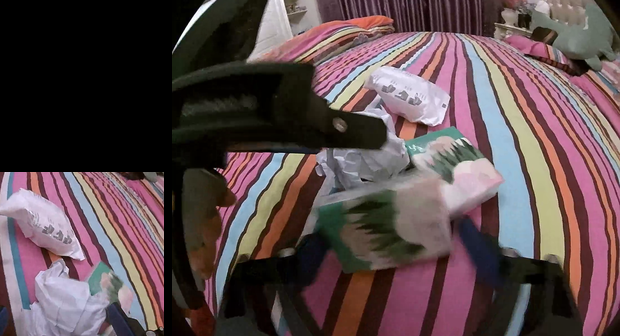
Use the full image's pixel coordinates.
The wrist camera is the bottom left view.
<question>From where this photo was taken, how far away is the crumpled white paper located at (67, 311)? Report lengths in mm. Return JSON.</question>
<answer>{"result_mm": 99}</answer>
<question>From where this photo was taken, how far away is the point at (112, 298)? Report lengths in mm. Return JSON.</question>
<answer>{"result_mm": 153}</answer>
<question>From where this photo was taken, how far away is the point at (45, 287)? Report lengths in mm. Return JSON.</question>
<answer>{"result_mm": 107}</answer>
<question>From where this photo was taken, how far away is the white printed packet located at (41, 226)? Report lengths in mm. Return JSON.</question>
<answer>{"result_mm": 132}</answer>
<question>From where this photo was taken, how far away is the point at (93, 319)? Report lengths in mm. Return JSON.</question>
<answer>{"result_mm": 105}</answer>
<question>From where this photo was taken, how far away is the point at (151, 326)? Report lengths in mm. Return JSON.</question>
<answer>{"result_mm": 198}</answer>
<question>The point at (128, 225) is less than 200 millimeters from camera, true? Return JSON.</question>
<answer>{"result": false}</answer>
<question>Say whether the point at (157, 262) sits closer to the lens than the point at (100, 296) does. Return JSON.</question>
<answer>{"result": false}</answer>
